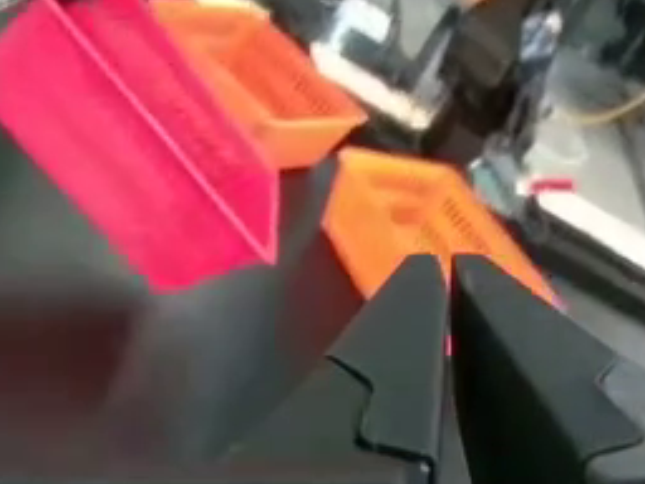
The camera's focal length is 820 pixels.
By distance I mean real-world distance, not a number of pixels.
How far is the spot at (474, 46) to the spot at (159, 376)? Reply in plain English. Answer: It comes to 38.7 centimeters.
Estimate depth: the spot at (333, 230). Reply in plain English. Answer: I'd say 55.0 centimeters.
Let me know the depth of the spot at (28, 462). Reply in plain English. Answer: 33.6 centimeters or so.
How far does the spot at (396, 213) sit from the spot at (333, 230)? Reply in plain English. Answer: 6.1 centimeters or so.
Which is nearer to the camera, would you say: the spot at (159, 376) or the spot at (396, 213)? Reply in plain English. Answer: I'd say the spot at (159, 376).
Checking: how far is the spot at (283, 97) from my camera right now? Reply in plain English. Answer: Approximately 62.1 centimeters.
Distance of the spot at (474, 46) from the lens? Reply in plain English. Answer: Roughly 64.9 centimeters from the viewpoint.
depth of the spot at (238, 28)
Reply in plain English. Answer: The camera is 63.6 centimeters from the spot at (238, 28).
